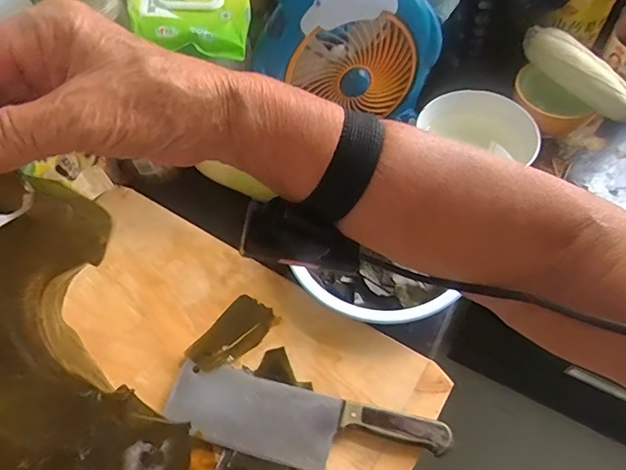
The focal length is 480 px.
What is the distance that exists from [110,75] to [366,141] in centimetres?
11.3

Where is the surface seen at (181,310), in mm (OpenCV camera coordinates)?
(-157, 90, 580)

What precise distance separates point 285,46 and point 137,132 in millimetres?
414

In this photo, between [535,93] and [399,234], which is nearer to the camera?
[399,234]

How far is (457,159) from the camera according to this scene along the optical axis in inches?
9.05

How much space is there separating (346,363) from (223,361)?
0.14m

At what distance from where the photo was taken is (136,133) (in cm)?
20.5

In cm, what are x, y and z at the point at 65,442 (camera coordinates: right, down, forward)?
(-12.8, 10.7, 25.4)

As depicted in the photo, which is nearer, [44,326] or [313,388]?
[44,326]

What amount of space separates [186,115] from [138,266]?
1.485 ft

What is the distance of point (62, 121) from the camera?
19.5cm

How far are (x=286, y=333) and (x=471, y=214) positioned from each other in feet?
1.19

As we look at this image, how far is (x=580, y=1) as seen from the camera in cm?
65.7

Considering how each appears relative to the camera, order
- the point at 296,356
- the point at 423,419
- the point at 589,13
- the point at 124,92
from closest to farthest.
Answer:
the point at 124,92 → the point at 423,419 → the point at 296,356 → the point at 589,13

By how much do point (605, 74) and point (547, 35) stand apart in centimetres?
13.0

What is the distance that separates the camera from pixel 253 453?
0.48 meters

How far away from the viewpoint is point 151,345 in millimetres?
557

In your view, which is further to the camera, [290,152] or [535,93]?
[535,93]

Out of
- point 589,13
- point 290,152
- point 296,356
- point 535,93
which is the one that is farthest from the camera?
point 535,93

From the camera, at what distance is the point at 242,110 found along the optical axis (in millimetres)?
216

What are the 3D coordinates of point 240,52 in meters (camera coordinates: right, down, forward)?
(-0.081, -0.205, 0.542)

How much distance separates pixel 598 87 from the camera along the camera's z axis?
617 mm

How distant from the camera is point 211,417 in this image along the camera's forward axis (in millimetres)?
491
